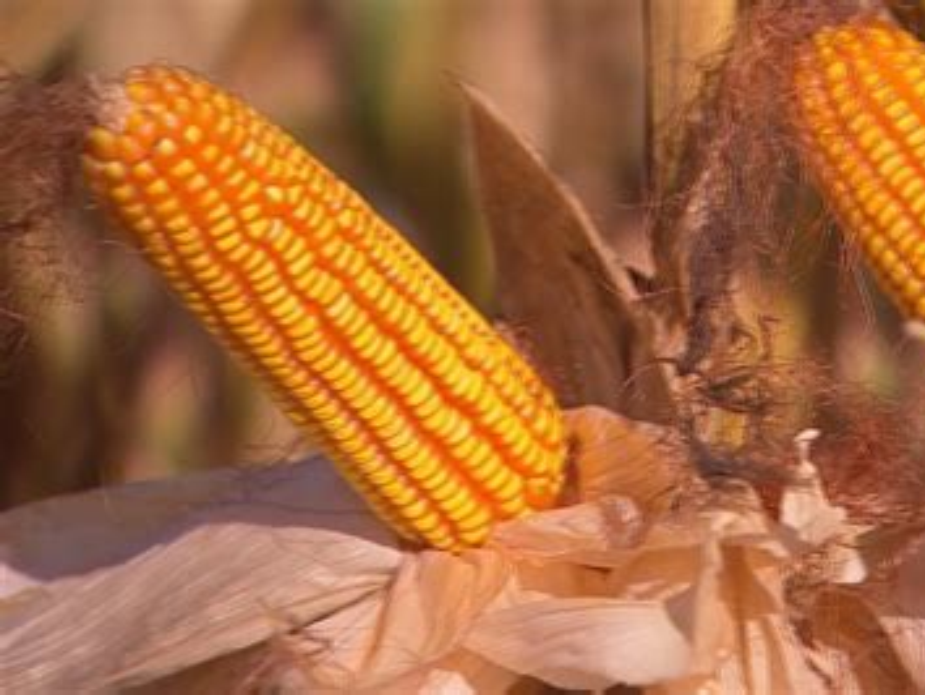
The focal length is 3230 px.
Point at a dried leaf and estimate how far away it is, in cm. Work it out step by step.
Position in the image: (563, 278)
Edges: (463, 87), (644, 419)
Size in the image = √((644 - 463)² + (419 - 87)²) = 378 px
Physical size ≈ 10.6 cm
Depth = focal length × physical size / size in the image = 3230 × 10.6 / 378 = 90.6 cm
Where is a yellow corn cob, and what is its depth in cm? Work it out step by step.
Position in the image: (330, 309)
Edges: (111, 95), (529, 508)
Size in the image = √((529 - 111)² + (508 - 95)²) = 588 px
Physical size ≈ 15.4 cm
Depth = focal length × physical size / size in the image = 3230 × 15.4 / 588 = 84.6 cm
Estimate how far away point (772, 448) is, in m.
0.88
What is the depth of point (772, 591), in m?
0.84
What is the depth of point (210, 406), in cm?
104.0
